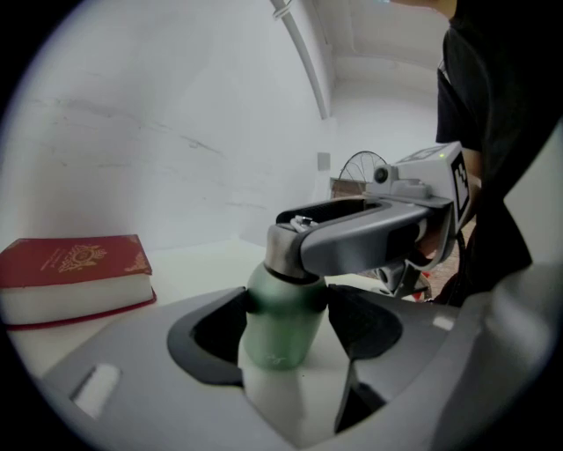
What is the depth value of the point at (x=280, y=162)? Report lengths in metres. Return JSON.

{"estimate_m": 0.685}

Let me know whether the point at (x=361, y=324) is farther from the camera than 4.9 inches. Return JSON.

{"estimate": false}

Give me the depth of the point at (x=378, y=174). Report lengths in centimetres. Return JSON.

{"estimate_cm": 11.8}

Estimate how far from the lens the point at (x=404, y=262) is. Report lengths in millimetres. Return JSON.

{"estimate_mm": 96}

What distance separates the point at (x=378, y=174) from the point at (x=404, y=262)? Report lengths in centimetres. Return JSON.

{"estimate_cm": 9.2}

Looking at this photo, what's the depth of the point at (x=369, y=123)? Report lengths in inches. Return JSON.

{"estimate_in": 47.8}

